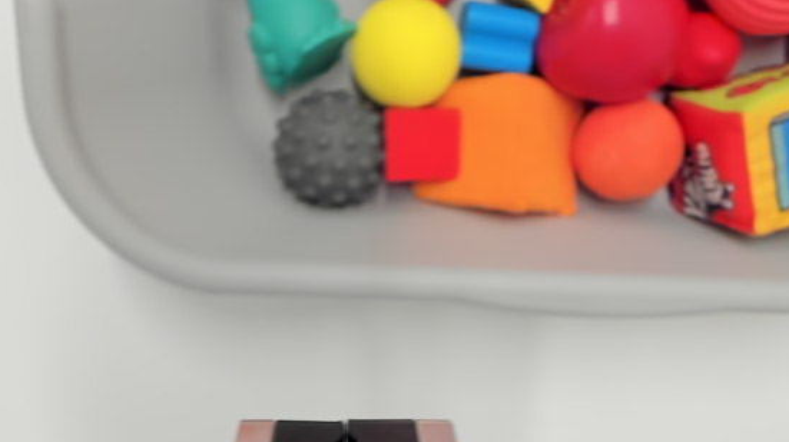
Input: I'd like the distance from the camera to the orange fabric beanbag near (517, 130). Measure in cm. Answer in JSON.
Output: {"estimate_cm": 40.5}
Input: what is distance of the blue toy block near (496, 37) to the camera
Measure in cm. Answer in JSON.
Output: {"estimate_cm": 41.1}
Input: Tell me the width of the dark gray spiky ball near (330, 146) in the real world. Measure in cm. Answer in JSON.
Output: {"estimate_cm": 6.0}
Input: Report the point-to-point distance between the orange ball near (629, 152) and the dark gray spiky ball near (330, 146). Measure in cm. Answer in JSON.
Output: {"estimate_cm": 16.8}
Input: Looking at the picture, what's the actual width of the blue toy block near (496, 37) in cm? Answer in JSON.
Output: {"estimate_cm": 4.1}
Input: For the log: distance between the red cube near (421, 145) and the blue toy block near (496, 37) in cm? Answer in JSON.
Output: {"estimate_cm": 7.3}
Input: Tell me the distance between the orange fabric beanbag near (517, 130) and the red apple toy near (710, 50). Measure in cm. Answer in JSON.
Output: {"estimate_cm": 11.4}
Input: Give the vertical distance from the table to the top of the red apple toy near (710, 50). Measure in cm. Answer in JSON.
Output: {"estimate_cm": 5.1}
